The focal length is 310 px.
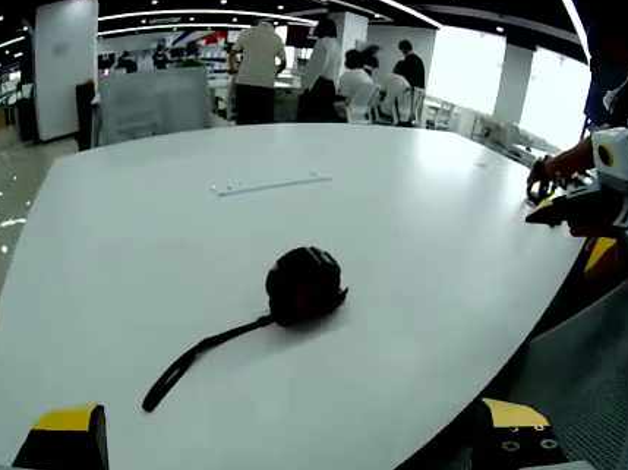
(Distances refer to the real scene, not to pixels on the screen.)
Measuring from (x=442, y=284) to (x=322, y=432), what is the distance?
0.306 metres

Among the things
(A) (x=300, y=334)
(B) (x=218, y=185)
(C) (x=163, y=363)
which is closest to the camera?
(C) (x=163, y=363)

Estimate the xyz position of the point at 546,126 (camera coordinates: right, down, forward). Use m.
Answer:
(3.959, -1.915, 3.978)

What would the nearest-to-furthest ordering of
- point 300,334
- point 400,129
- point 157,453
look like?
point 157,453 < point 300,334 < point 400,129

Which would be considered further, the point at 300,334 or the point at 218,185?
the point at 218,185

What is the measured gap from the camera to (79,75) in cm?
336.6

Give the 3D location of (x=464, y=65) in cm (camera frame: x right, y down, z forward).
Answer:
(290.2, -330.6, 484.8)

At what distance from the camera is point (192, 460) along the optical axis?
7.90 inches

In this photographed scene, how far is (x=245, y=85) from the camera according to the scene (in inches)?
105.80

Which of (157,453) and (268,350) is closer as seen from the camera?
(157,453)

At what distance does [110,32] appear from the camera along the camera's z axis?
4432 millimetres

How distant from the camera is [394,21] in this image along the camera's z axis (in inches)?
225.95

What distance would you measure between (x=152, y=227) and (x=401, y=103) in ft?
12.503

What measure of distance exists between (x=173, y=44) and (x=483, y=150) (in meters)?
6.486

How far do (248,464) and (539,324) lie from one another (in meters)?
0.490

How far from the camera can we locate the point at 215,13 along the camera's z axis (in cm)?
527.6

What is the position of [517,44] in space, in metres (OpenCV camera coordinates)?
(3.705, -3.530, 3.972)

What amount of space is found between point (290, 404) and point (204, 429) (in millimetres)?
87

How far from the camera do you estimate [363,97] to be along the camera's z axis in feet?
11.495

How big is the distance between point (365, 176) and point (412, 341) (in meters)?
0.533

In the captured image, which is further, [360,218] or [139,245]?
[360,218]

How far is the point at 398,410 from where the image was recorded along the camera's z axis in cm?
27.1

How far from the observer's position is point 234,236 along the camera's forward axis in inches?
19.47
